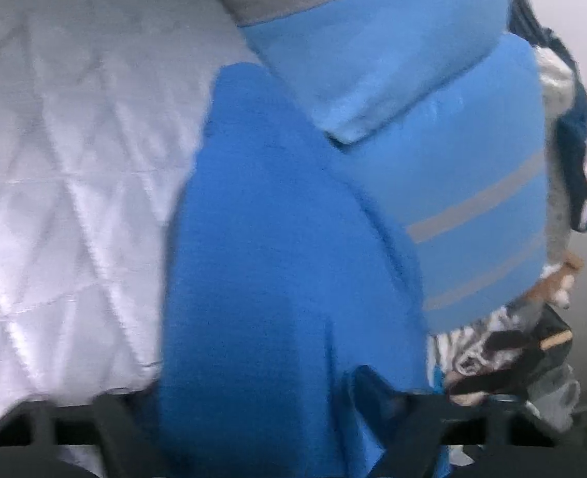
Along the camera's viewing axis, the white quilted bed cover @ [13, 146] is 11.0 centimetres out.
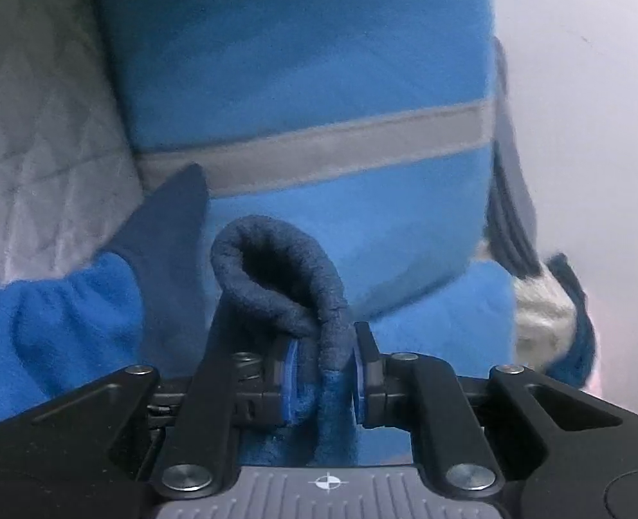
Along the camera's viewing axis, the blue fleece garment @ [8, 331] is 17.1 centimetres out.
